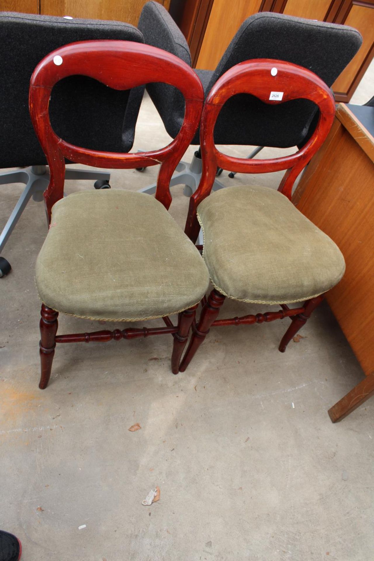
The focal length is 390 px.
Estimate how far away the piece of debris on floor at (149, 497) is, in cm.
97.6
